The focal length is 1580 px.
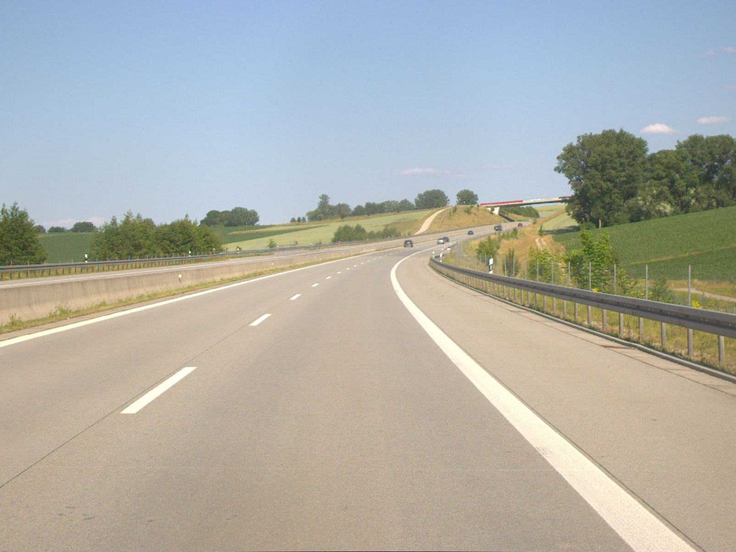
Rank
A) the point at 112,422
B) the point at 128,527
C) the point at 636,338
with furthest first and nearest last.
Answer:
the point at 636,338 > the point at 112,422 > the point at 128,527

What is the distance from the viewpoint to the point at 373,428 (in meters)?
13.7

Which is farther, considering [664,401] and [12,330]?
[12,330]

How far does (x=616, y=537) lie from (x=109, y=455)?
455cm

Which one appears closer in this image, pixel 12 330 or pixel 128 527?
pixel 128 527

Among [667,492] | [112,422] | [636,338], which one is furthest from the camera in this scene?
[636,338]

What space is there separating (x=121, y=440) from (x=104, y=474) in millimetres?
1901

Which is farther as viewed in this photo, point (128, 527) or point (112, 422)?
point (112, 422)

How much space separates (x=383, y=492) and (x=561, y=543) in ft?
6.20

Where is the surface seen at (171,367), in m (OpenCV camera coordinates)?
(-2.56, 1.19, 20.54)

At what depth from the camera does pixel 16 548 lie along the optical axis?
8.10 metres

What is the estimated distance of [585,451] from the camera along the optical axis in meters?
12.3

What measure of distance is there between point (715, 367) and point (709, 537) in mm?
12854

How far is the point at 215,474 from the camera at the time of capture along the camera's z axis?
10.9m

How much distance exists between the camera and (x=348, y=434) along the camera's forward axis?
13.2 metres

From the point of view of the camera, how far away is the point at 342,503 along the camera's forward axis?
9.67 metres

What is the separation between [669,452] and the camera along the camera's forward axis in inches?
483

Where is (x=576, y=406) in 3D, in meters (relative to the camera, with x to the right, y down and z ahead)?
(2.08, 1.30, 15.78)

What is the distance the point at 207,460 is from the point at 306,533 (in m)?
3.07

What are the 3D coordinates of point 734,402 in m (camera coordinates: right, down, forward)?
(3.80, 1.31, 16.36)

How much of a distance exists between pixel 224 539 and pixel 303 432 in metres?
4.94

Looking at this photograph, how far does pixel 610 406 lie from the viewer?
51.9ft

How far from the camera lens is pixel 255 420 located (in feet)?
46.9
